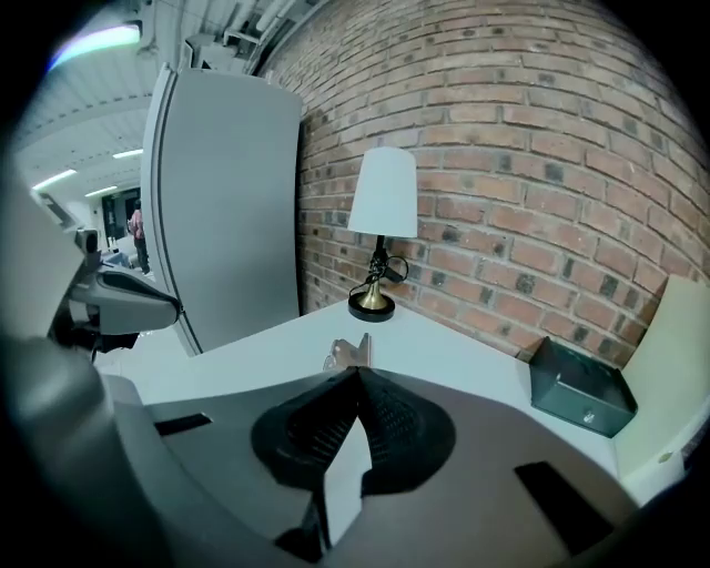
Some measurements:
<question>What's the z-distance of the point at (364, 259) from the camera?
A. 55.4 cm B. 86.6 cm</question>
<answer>A. 55.4 cm</answer>
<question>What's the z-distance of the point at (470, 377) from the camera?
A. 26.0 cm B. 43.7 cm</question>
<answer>A. 26.0 cm</answer>
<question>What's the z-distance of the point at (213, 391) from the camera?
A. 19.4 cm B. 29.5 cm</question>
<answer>A. 19.4 cm</answer>
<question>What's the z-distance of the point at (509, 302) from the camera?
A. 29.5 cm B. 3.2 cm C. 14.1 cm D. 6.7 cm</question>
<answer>A. 29.5 cm</answer>
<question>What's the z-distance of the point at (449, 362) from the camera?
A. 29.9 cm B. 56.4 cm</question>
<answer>A. 29.9 cm</answer>
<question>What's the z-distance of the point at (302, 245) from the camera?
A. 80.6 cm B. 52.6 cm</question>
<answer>A. 80.6 cm</answer>
